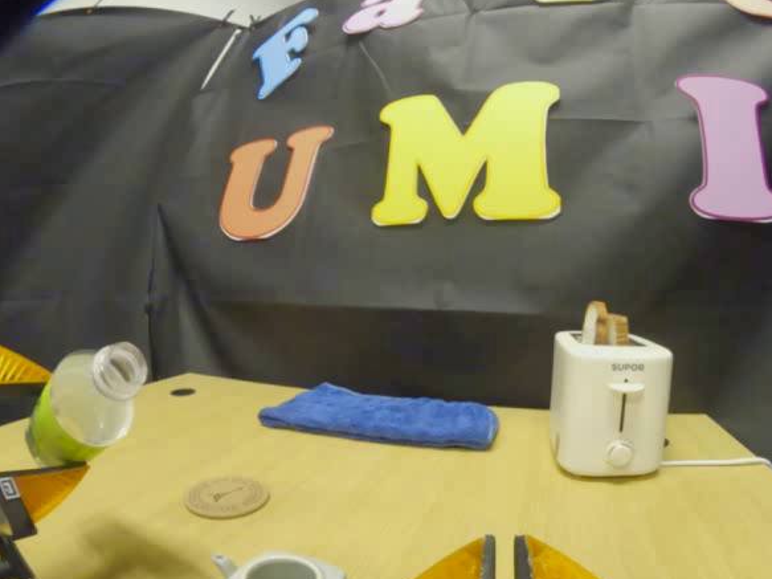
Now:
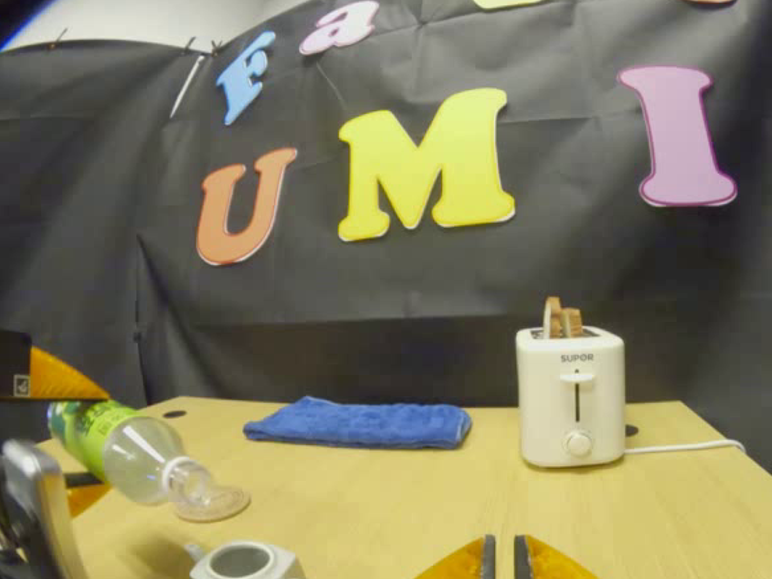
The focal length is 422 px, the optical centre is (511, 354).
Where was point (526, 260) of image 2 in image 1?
[567, 261]
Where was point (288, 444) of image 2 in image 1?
[306, 434]
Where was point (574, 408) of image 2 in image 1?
[618, 418]
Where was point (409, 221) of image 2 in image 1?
[449, 211]
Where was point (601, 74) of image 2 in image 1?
[657, 79]
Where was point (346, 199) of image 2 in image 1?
[383, 183]
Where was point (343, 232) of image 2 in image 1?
[377, 216]
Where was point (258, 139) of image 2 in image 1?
[293, 115]
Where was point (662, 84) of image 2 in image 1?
[720, 95]
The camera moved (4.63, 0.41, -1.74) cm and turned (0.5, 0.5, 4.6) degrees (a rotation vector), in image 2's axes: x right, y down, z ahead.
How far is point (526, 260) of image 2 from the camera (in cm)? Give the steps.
Match in image 1: (567, 261)
Lens distortion: too large to triangulate
Depth by eye: about 66.6 cm
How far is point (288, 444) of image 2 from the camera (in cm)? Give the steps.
Match in image 1: (306, 434)
Lens distortion: too large to triangulate
Depth by eye: about 55.0 cm
